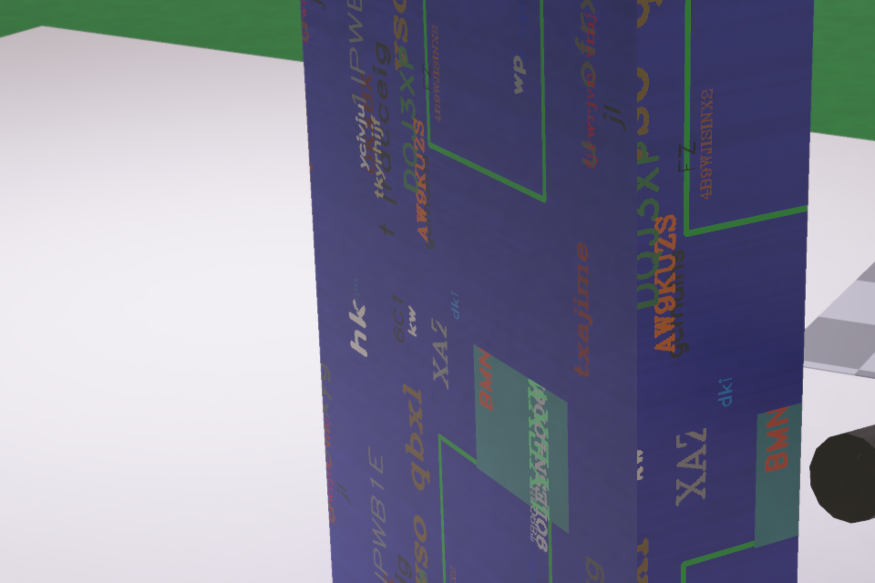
Query: Which is closer to the camera if you compare the spot at (476, 473) and the spot at (652, 404)?
Result: the spot at (652, 404)
Query: Between the spot at (743, 335) and the spot at (97, 202), which is at greater depth?
Result: the spot at (97, 202)
Query: From this vantage point, how far off is the spot at (406, 352) in inches?
Result: 25.4 inches
